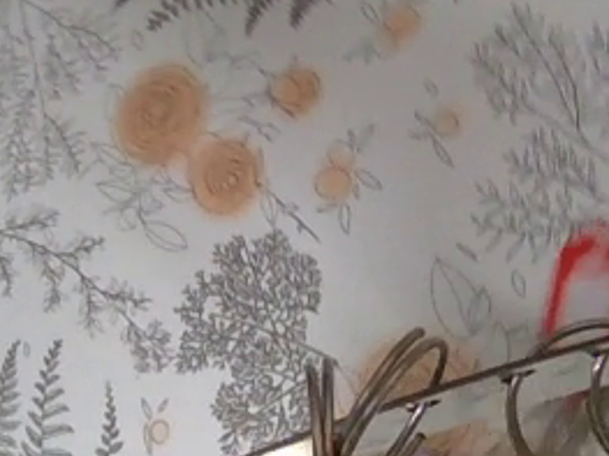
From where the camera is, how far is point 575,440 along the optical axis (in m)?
0.254

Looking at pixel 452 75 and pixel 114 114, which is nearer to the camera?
pixel 452 75

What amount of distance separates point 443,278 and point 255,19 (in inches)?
4.88

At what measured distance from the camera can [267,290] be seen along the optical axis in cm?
30.5

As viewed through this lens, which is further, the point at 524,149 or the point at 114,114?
the point at 114,114

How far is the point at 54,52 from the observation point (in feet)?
1.227

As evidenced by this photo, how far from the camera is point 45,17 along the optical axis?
15.03 inches

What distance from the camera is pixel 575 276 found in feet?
0.865

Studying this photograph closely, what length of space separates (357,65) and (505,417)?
0.416 feet

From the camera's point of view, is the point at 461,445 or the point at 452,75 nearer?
the point at 461,445

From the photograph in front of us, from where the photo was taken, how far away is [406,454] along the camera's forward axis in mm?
271

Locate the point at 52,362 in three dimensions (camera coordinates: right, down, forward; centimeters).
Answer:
(-9.3, 4.9, 33.6)

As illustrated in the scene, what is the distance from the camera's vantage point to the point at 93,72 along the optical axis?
363mm

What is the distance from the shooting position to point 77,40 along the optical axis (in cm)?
37.1

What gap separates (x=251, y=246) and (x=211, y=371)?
4.4 centimetres

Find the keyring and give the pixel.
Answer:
(536, 357)

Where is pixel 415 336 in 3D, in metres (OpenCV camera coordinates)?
(0.034, 0.033, 0.280)

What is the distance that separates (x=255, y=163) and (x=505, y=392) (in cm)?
11.7
